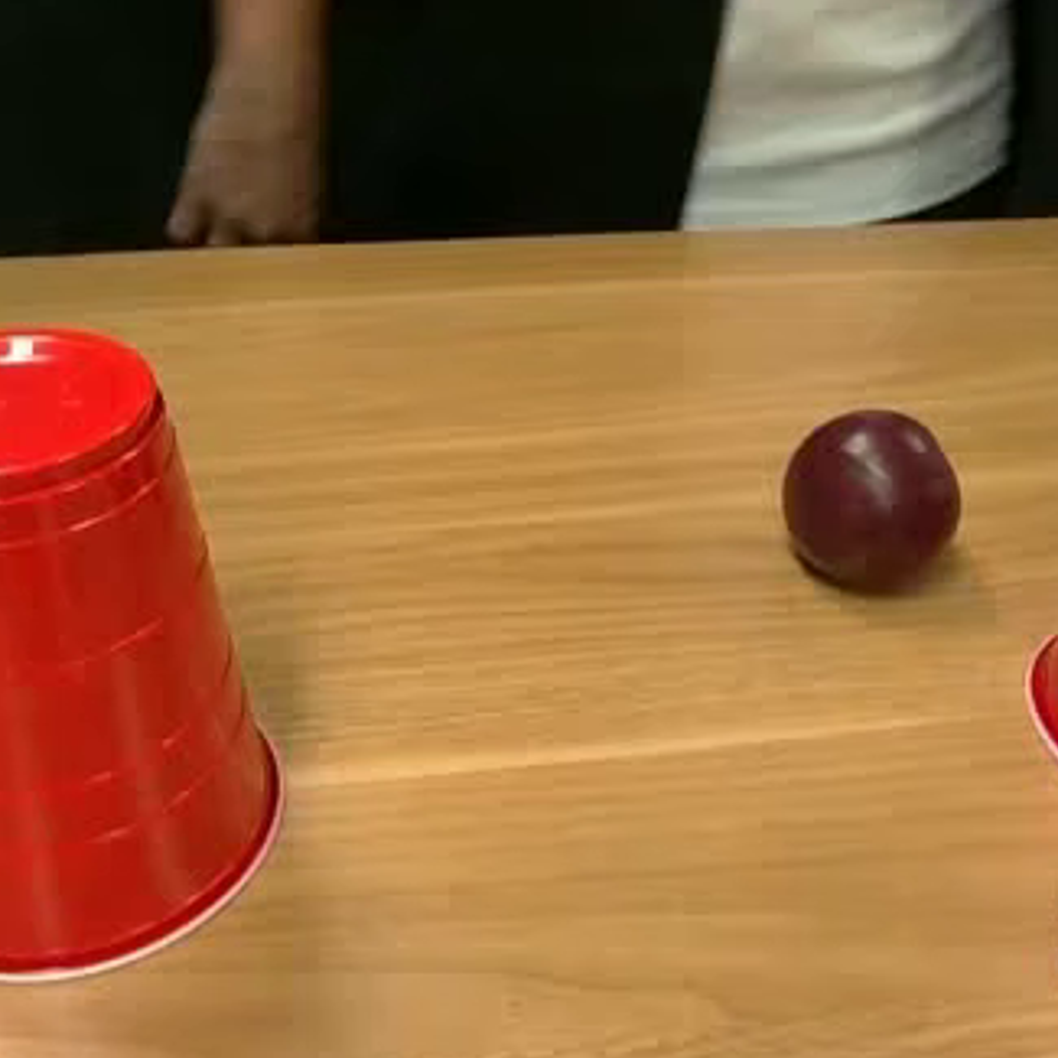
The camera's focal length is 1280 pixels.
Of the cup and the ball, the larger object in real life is the cup.
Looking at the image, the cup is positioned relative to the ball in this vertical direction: down.
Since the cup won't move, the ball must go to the left in the image to meet it.
